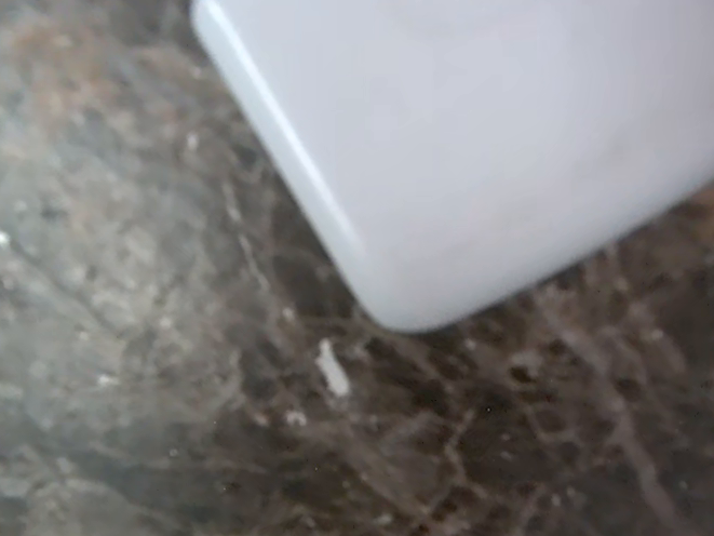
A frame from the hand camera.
Q1. For this image, determine the depth of pixel column 259, row 158.
A1. 2.7 inches

Q2. Using depth, how far is pixel column 621, row 337 from pixel column 422, row 469?
A2. 1.0 inches

Q3. please estimate depth for pixel column 344, row 476
A3. 3.2 inches

Q4. What's the range from the camera to pixel column 621, row 337?
A4. 2.9 inches

Q5. Based on this photo, what's the distance between pixel column 42, row 382 and pixel column 449, row 517?
A5. 1.9 inches

